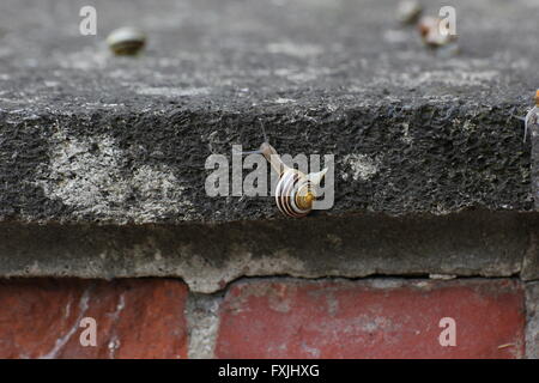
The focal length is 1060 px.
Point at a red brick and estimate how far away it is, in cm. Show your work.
Location: (371, 318)
Endpoints: (220, 321), (522, 318)
Size in the image = √((522 - 220)² + (321 - 318)²) = 302 px
Actual size ≈ 10.3 cm
Distance = focal length · actual size / size in the image = 1060 · 10.3 / 302 = 36.2 cm
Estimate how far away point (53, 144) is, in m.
0.326
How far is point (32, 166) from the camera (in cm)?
32.5
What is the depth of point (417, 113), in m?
0.323
